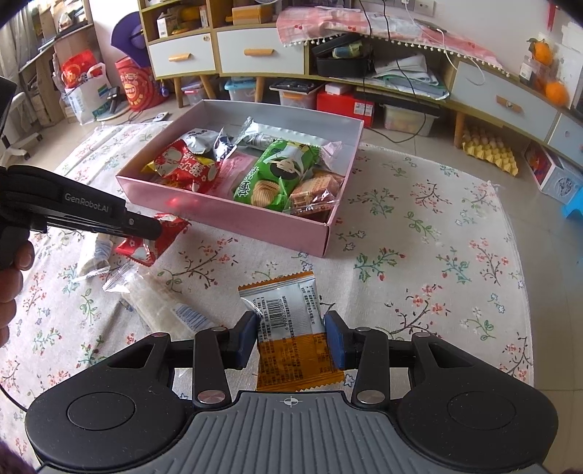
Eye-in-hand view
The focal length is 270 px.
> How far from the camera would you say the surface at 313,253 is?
244 millimeters
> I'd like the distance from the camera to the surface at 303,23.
696 millimeters
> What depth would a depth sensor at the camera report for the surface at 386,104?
862 millimeters
